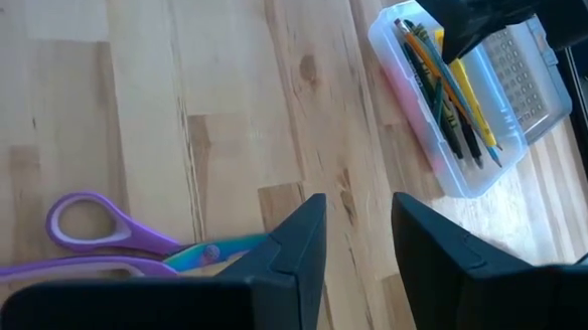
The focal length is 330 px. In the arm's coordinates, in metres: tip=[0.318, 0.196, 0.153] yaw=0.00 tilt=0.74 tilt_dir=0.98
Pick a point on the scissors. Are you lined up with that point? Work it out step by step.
Scissors: pixel (111, 244)
Where the gripper would land if it went straight down: (245, 218)
Gap right in the image ≈ -0.086 m
Gap up in the image ≈ -0.019 m
Image right, in the arm's axes = (cos(yaw), sin(yaw)) = (cos(0.00), sin(0.00)) = (1.000, 0.000)
Image up, in the arm's axes = (-sin(yaw), cos(yaw)) = (0.000, 1.000)
Move = gap right × image right + gap up × image up = -0.086 × (1.000, 0.000) + (-0.019) × (0.000, 1.000) = (-0.086, -0.019) m
New position = tip + move = (0.318, 0.196) + (-0.086, -0.019) = (0.232, 0.177) m
Length of the move = √((-0.086)² + (-0.019)²) = 0.088 m
Lined up (within 0.02 m)? 0.088 ≥ 0.02, so no
